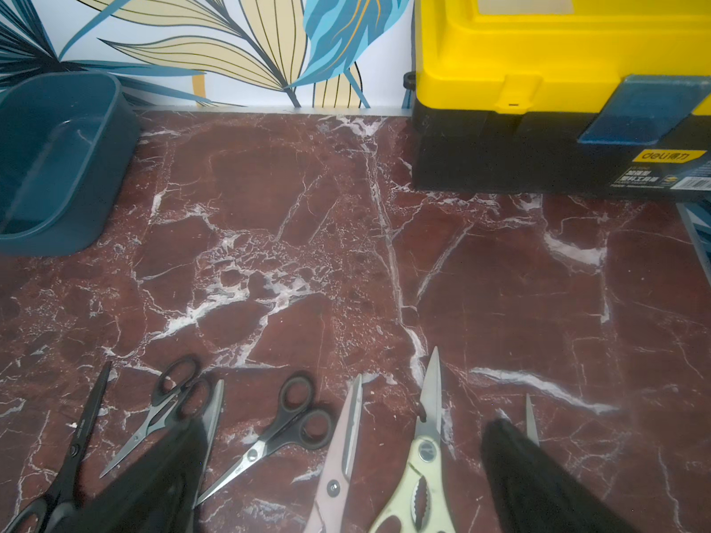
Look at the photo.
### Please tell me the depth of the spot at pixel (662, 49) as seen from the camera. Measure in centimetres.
22.3 centimetres

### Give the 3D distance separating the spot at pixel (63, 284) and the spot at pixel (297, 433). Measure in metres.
0.326 metres

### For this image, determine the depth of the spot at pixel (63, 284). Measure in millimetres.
340 millimetres

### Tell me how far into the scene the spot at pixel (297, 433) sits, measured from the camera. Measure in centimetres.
27.4 centimetres

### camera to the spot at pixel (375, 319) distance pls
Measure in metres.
0.323 metres

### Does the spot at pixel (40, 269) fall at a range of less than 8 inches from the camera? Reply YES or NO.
NO

